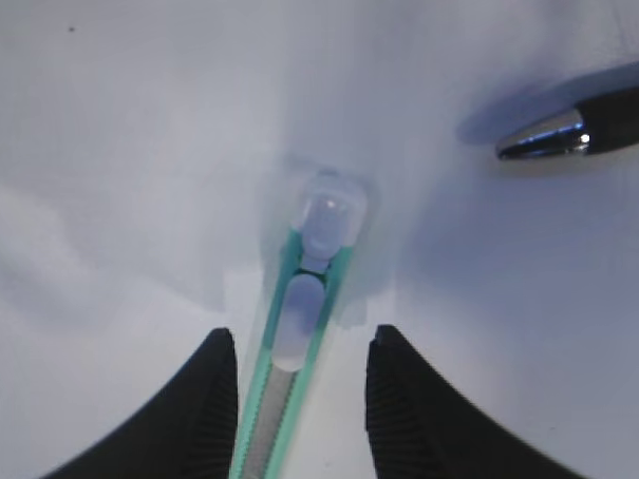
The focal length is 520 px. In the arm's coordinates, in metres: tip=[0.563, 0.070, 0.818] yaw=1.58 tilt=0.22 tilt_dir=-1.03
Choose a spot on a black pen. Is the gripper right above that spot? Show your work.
Black pen: at (602, 123)
Going straight down, the gripper lands at: (302, 324)
Error right in the image: about 0.056 m
Error up in the image: about 0.050 m
Image right, in the arm's axes = (cos(yaw), sin(yaw)) = (cos(1.58), sin(1.58)) = (-0.009, 1.000)
Image up, in the arm's axes = (-sin(yaw), cos(yaw)) = (-1.000, -0.009)
Move = error right * image right + error up * image up = 0.056 * (-0.009, 1.000) + 0.050 * (-1.000, -0.009) = (-0.051, 0.056) m
New position = tip + move = (0.563, 0.070) + (-0.051, 0.056) = (0.512, 0.126) m
Length of the move = sqrt((-0.051)^2 + 0.056^2) = 0.076 m
Lined up (within 0.02 m)? 0.076 >= 0.02, so no
